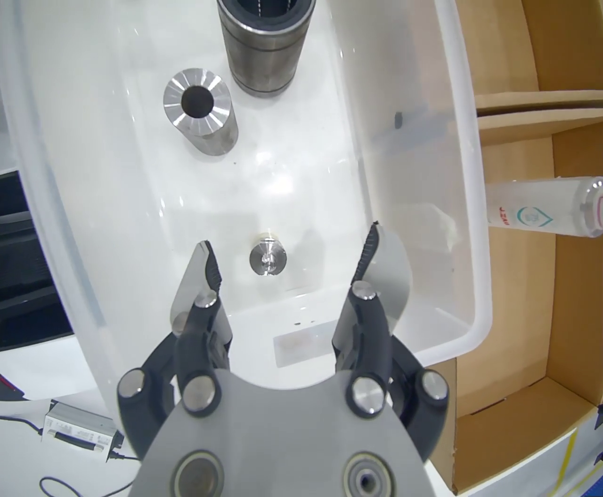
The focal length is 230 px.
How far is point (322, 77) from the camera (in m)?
0.179
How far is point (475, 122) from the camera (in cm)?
9.8
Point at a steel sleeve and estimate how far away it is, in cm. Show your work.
Pixel: (200, 110)
Opposite edges: (182, 132), (226, 88)
Span in the image = sqrt((226 - 182)^2 + (132 - 88)^2) = 62 px
Physical span: about 3.6 cm
Depth = focal length * physical span / span in the image = 230 * 3.6 / 62 = 13.4 cm
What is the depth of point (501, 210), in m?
0.171
